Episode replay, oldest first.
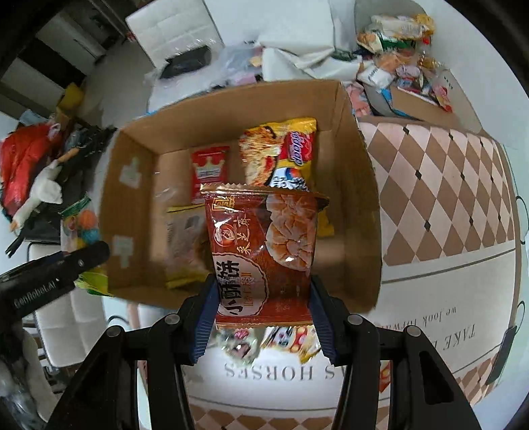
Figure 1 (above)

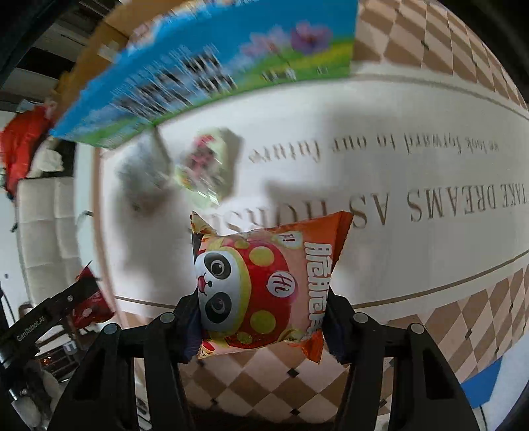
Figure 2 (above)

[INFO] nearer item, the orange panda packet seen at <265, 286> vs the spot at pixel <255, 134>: The orange panda packet seen at <265, 286>
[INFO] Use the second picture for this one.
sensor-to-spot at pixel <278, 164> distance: 21.7 centimetres
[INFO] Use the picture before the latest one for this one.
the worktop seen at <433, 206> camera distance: 27.7 centimetres
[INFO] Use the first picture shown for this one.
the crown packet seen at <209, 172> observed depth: 33.4 centimetres
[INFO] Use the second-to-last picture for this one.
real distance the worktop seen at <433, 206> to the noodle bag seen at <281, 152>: 28.1 centimetres
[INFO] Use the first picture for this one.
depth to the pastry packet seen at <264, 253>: 11.2 centimetres
